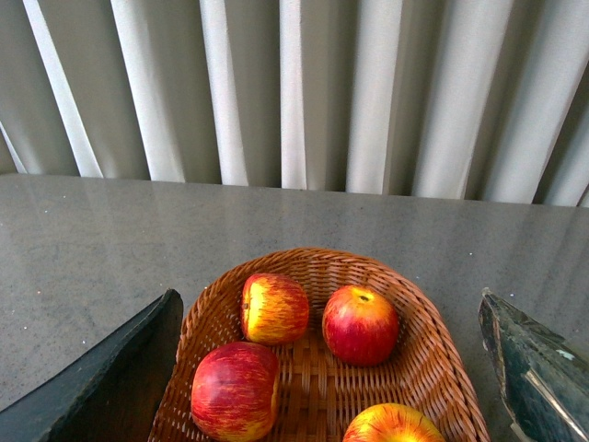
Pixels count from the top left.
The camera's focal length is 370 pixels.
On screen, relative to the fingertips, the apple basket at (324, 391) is lower.
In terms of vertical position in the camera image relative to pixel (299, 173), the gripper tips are further down.
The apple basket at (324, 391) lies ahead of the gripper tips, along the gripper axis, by 13.1 centimeters.
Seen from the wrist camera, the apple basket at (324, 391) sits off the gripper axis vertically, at 22.1 centimeters down.
